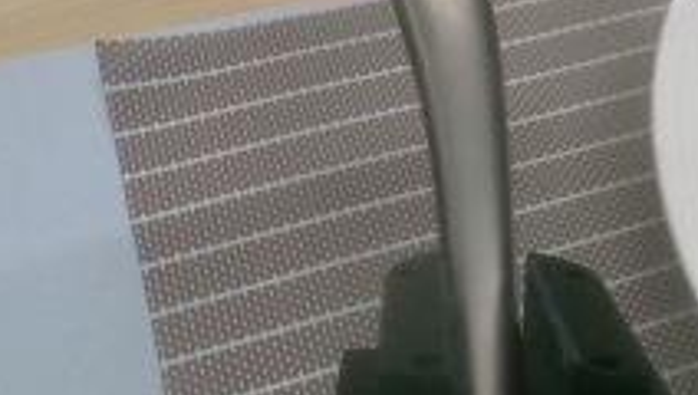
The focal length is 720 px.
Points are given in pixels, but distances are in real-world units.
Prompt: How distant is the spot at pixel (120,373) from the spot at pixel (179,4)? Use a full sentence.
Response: The spot at pixel (179,4) and the spot at pixel (120,373) are 4.8 inches apart.

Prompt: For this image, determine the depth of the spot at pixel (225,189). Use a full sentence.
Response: Along the camera's viewing axis, the spot at pixel (225,189) is 7.2 inches out.

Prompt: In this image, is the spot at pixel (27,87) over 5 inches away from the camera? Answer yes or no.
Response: Yes.

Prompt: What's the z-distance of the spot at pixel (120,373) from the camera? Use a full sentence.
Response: Along the camera's viewing axis, the spot at pixel (120,373) is 6.4 inches out.

